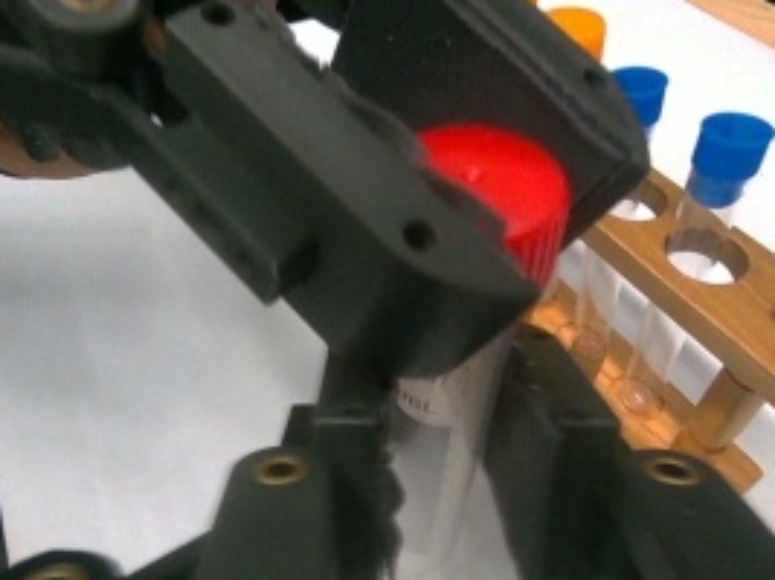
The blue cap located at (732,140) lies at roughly 0.150 metres from the camera.
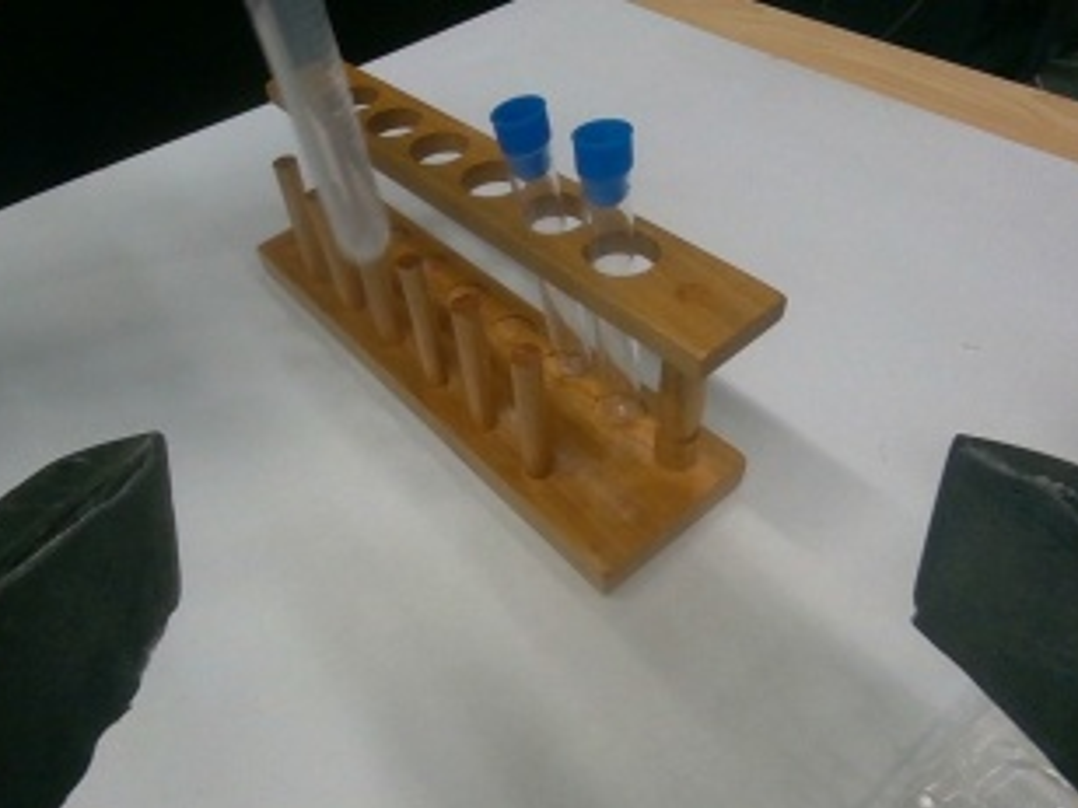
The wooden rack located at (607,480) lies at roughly 0.258 metres from the camera.
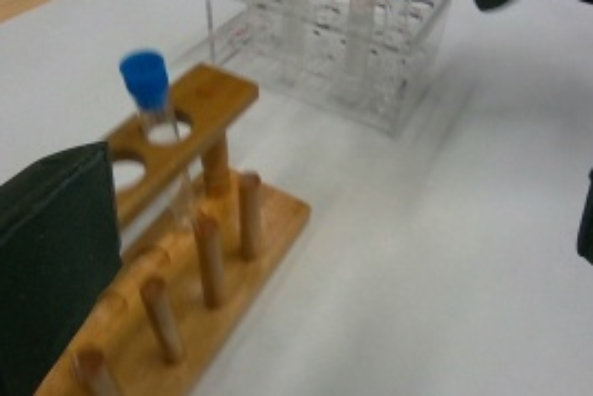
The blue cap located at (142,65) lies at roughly 0.175 metres from the camera.
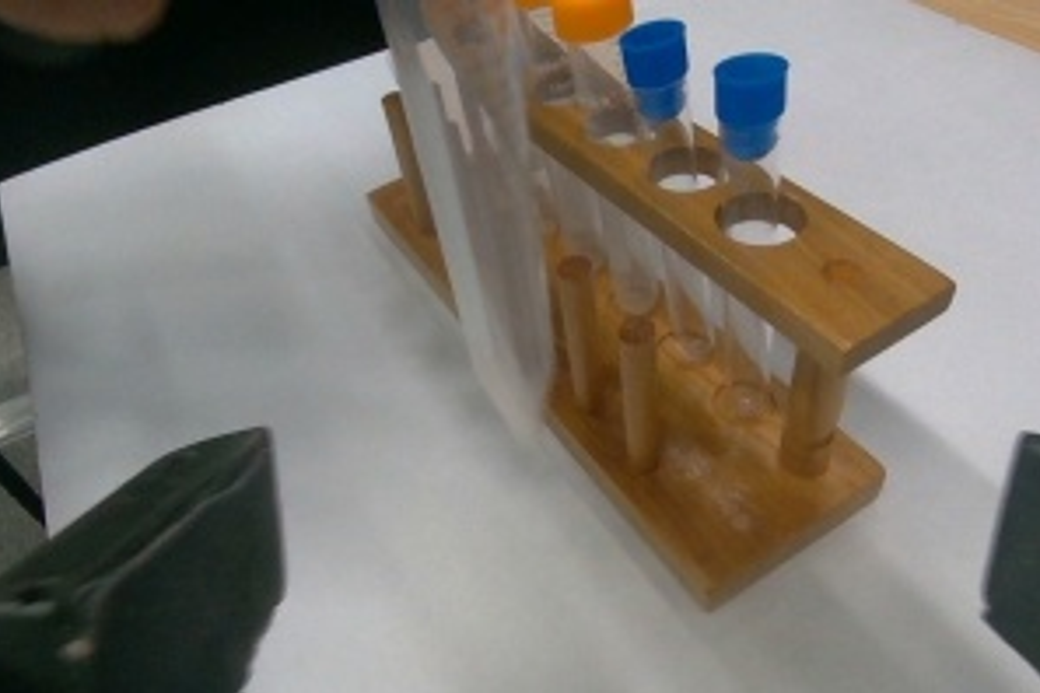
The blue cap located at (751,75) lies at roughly 0.167 metres from the camera.
